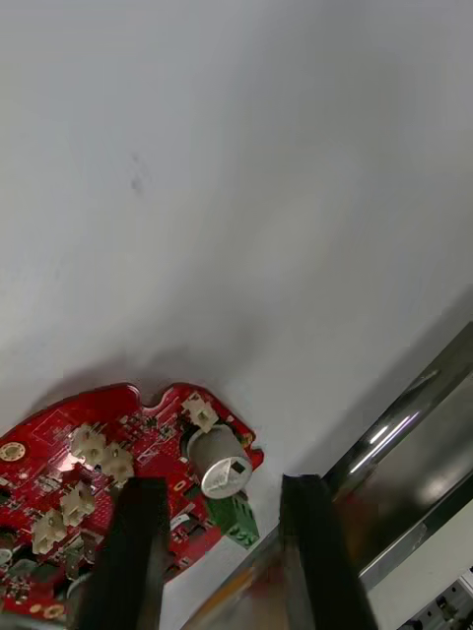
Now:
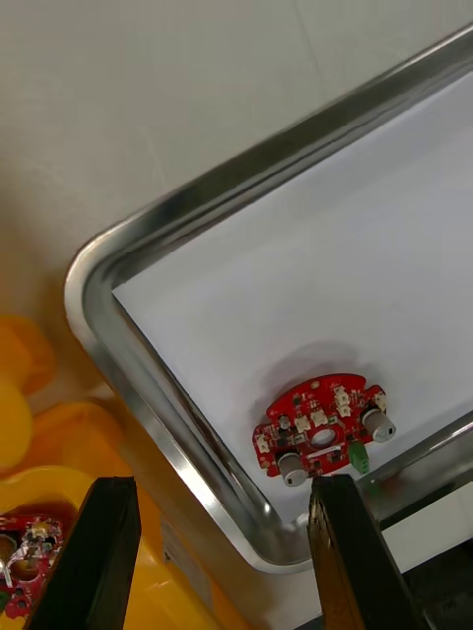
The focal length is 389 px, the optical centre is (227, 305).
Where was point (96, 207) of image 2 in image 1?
out of view
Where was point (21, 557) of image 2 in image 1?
out of view
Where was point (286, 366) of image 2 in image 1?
out of view
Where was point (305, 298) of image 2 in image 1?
out of view
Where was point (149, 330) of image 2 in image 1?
out of view
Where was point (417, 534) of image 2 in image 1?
[420, 563]
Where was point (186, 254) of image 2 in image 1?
out of view
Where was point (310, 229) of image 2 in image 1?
out of view
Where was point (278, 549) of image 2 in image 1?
out of view
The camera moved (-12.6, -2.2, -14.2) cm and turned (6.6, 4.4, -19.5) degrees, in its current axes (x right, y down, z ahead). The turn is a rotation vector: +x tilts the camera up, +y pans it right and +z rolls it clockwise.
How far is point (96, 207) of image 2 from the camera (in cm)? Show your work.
Match in image 1: out of view, so can't triangulate
Depth by eye ≈ 20.0 cm
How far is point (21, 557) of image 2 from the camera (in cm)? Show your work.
Match in image 1: out of view, so can't triangulate
Depth by eye ≈ 24.2 cm
